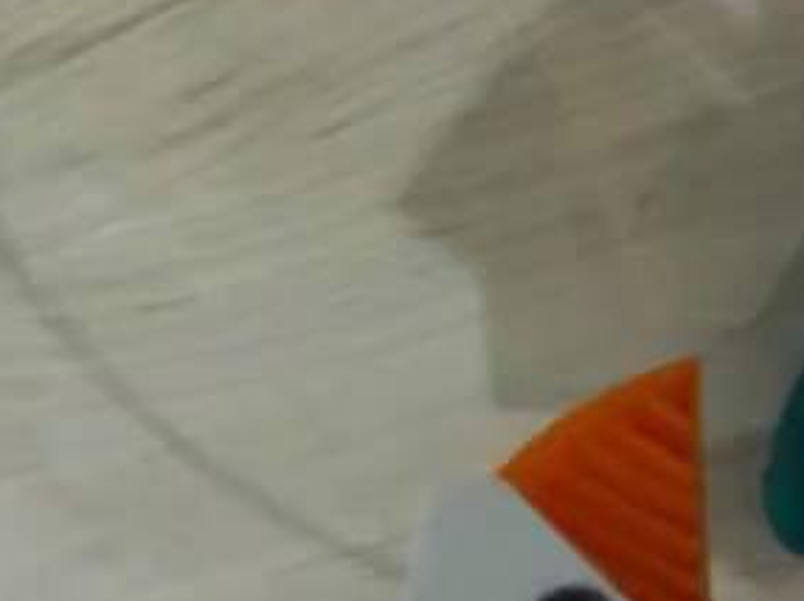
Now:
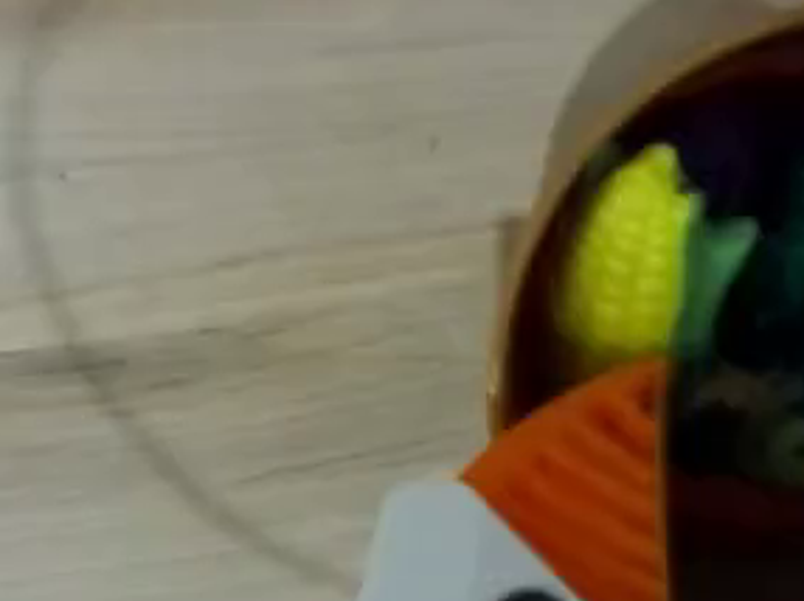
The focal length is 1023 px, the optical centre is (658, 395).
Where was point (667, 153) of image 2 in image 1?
moved
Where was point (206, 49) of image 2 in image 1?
out of view
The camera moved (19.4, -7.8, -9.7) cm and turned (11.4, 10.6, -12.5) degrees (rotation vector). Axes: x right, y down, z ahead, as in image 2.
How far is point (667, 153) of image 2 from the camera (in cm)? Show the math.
Same point in image 1: it moved, so can't triangulate
Depth by eye ≈ 18.8 cm
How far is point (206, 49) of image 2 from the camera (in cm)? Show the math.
Same point in image 1: out of view, so can't triangulate
Depth by eye ≈ 26.5 cm
